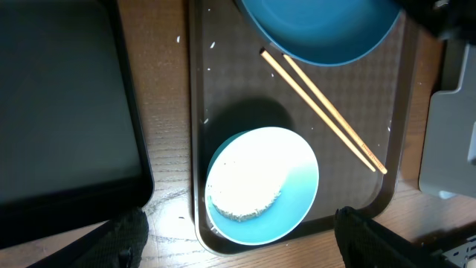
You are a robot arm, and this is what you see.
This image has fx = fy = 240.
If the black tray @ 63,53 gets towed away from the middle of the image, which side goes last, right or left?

right

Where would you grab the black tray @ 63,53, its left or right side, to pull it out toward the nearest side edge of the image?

left

